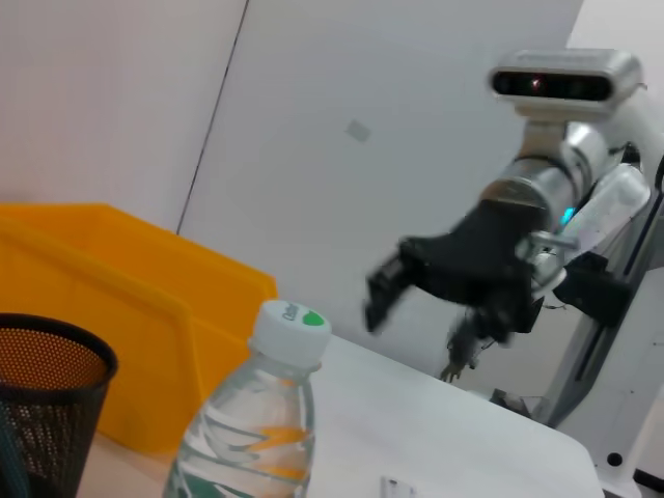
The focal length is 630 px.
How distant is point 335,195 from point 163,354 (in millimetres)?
470

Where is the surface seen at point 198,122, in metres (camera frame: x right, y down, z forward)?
(-0.168, -0.171, 0.842)

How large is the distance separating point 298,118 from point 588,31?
6.526 feet

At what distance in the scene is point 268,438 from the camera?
255mm

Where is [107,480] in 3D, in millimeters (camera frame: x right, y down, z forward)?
(-138, 146, 405)

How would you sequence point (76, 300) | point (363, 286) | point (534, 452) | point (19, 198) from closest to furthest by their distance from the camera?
point (76, 300) < point (19, 198) < point (534, 452) < point (363, 286)

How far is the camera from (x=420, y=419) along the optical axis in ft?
2.19

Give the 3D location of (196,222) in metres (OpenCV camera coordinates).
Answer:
(-0.184, -0.042, 0.903)

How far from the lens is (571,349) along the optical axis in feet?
6.94

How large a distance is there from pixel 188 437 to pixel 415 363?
62.0 centimetres

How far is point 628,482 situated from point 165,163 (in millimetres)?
1828

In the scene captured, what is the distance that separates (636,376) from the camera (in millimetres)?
1899

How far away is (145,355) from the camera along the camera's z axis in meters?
0.42

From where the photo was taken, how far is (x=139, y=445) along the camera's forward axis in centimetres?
44.2

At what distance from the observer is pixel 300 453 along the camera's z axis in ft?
0.86

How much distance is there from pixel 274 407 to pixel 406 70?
63.4 cm

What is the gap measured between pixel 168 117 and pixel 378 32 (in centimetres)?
28.4

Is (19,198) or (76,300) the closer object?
(76,300)

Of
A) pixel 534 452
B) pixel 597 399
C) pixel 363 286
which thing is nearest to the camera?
pixel 534 452

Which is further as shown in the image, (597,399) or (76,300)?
(597,399)

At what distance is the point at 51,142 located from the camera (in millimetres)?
579

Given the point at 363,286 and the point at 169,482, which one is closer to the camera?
the point at 169,482

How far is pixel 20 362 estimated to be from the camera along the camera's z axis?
1.164 ft
